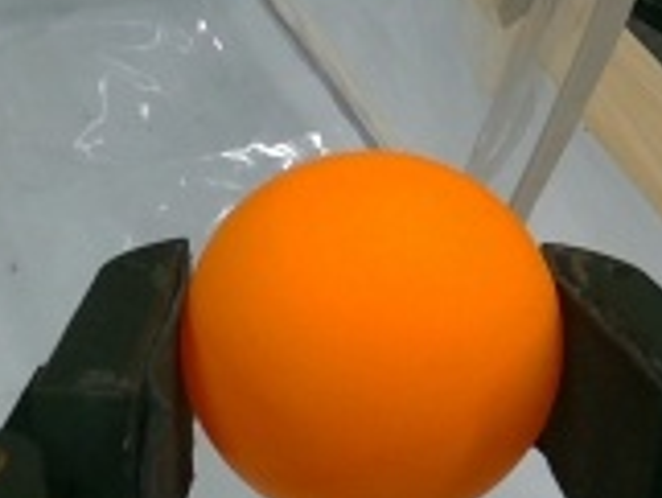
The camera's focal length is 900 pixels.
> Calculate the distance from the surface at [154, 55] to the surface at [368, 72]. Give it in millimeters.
about 99mm
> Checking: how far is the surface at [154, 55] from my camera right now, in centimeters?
about 40.3cm
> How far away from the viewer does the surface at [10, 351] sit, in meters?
about 0.305m
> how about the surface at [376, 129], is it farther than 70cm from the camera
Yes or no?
no
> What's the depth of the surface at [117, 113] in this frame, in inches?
about 14.9in
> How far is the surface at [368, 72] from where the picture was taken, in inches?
about 16.6in
